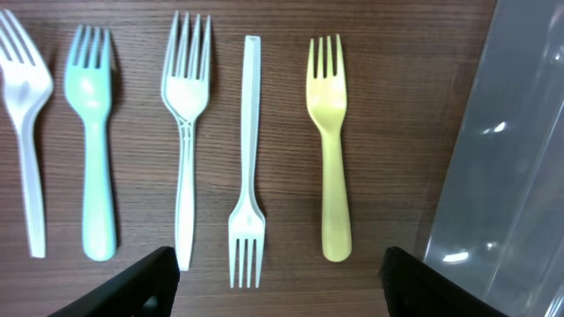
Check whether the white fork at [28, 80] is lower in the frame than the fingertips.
no
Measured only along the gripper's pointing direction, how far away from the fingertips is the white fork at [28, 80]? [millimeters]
104 millimeters
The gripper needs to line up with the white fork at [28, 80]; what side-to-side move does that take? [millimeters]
153 millimeters left
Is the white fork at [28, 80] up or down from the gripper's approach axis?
up
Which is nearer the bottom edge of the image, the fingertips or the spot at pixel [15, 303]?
the spot at pixel [15, 303]
